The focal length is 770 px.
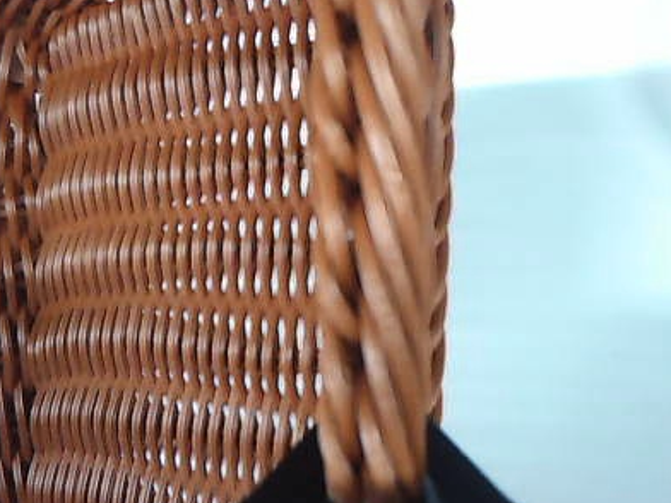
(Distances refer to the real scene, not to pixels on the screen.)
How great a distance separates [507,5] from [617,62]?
2.99 inches

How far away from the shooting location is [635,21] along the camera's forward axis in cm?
38.7

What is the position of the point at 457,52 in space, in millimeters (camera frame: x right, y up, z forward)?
(67, 110, 426)

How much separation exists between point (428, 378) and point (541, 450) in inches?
9.03

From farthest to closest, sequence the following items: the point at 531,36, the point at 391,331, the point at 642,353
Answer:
the point at 531,36 > the point at 642,353 > the point at 391,331

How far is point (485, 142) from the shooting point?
1.284ft

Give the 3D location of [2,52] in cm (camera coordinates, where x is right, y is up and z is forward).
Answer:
(-10.7, 6.4, 25.9)

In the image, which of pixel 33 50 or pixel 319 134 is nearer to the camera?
pixel 319 134

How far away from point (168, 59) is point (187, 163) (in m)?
0.03

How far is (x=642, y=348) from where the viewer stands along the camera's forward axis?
12.35 inches

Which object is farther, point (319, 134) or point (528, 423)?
point (528, 423)

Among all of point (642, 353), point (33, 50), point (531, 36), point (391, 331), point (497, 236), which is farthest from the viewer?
point (531, 36)

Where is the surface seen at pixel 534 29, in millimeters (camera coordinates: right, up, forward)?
(106, 118, 411)

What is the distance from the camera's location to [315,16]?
0.10 meters

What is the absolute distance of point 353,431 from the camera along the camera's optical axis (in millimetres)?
100

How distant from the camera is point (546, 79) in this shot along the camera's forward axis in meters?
0.39

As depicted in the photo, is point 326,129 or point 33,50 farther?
point 33,50

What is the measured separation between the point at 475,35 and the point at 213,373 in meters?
0.29

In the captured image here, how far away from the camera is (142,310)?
0.744ft

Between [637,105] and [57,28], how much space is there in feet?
0.84

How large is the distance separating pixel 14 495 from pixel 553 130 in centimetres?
28.2

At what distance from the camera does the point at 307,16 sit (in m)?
0.19

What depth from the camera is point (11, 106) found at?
0.862 ft
